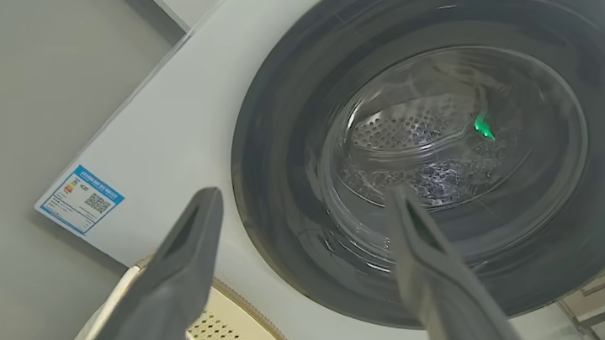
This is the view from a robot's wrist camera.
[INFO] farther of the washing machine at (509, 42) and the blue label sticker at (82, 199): blue label sticker
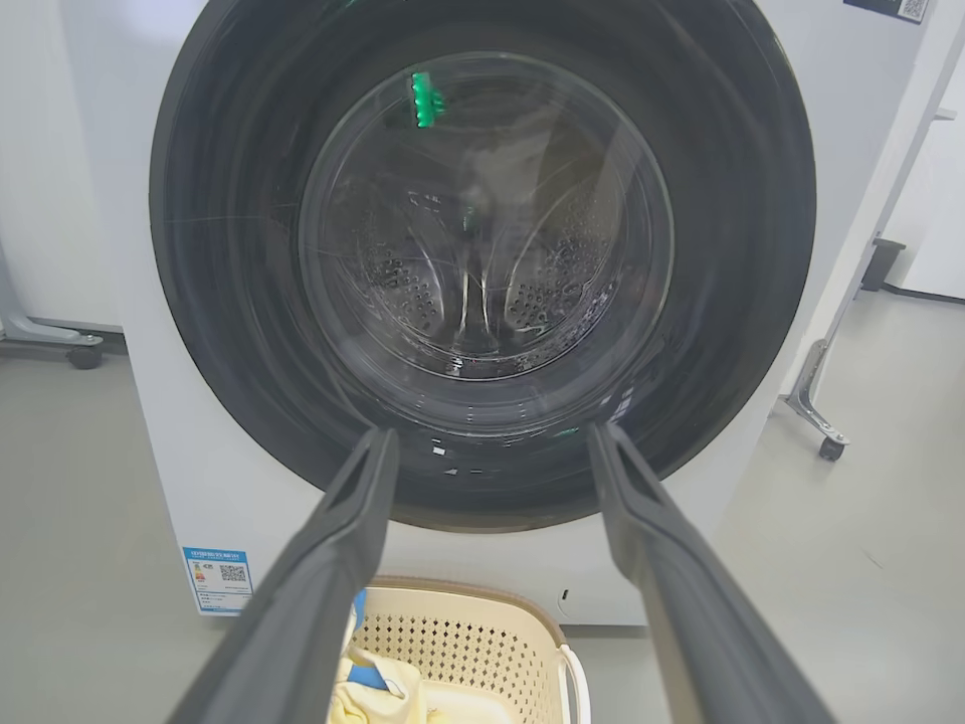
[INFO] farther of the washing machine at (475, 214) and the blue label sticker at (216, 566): blue label sticker
